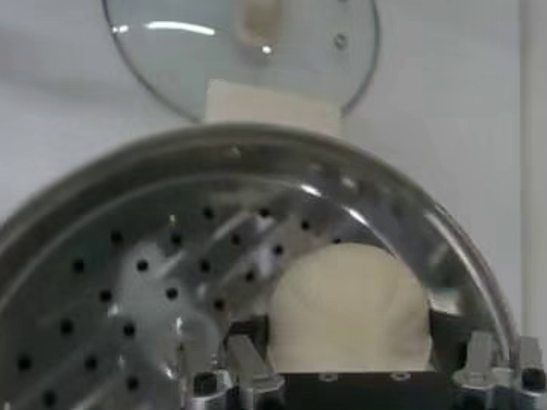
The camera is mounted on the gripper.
point (432, 164) camera distance: 531 millimetres.
nearest pick (point (293, 112), the tray located at (114, 333)): The tray located at (114, 333).
range to point (428, 67): 560 millimetres.
distance camera to point (437, 126): 545 millimetres.
distance camera to point (321, 23): 543 millimetres.
point (62, 277) vs point (459, 398) closest: Point (459, 398).
measured distance the tray located at (114, 333) to point (437, 126): 403 millimetres.
